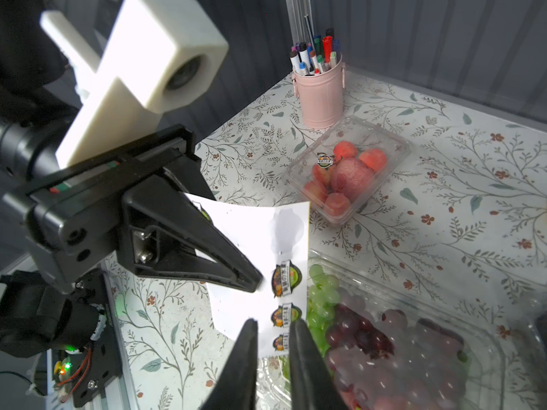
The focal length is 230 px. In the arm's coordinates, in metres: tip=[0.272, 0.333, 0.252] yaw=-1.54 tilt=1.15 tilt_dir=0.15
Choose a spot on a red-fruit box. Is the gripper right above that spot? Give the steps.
Red-fruit box: pixel (338, 173)
Spot straight below the gripper: (328, 374)
Error right in the picture: about 0.052 m
Error up in the picture: about 0.223 m
Picture right, in the arm's axes = (cos(yaw), sin(yaw)) = (cos(-1.54), sin(-1.54)) = (0.031, -1.000)
Picture up, in the arm's axes = (-sin(yaw), cos(yaw)) = (1.000, 0.031)
Move = error right * picture right + error up * picture up = 0.052 * (0.031, -1.000) + 0.223 * (1.000, 0.031) = (0.225, -0.045) m
New position = tip + move = (0.272, 0.333) + (0.225, -0.045) = (0.497, 0.288) m
Length of the move = sqrt(0.225^2 + (-0.045)^2) = 0.229 m
Lined up (within 0.02 m)? 0.229 >= 0.02, so no
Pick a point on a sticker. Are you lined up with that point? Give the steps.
Sticker: pixel (286, 308)
Spot straight below the gripper: (328, 374)
Error right in the picture: about -0.003 m
Error up in the picture: about 0.015 m
Picture right, in the arm's axes = (cos(yaw), sin(yaw)) = (cos(-1.54), sin(-1.54)) = (0.031, -1.000)
Picture up, in the arm's axes = (-sin(yaw), cos(yaw)) = (1.000, 0.031)
Move = error right * picture right + error up * picture up = -0.003 * (0.031, -1.000) + 0.015 * (1.000, 0.031) = (0.015, 0.003) m
New position = tip + move = (0.272, 0.333) + (0.015, 0.003) = (0.287, 0.336) m
Length of the move = sqrt(0.015^2 + 0.003^2) = 0.015 m
Lined up (within 0.02 m)? 0.015 < 0.02, so yes
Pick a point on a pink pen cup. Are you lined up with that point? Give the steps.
Pink pen cup: pixel (318, 90)
Spot straight below the gripper: (328, 374)
Error right in the picture: about 0.045 m, ignoring height (the point only appears left of the landing spot because of the viewpoint)
Error up in the picture: about 0.416 m
Picture right, in the arm's axes = (cos(yaw), sin(yaw)) = (cos(-1.54), sin(-1.54)) = (0.031, -1.000)
Picture up, in the arm's axes = (-sin(yaw), cos(yaw)) = (1.000, 0.031)
Move = error right * picture right + error up * picture up = 0.045 * (0.031, -1.000) + 0.416 * (1.000, 0.031) = (0.417, -0.032) m
New position = tip + move = (0.272, 0.333) + (0.417, -0.032) = (0.689, 0.301) m
Length of the move = sqrt(0.417^2 + (-0.032)^2) = 0.418 m
Lined up (within 0.02 m)? 0.418 >= 0.02, so no
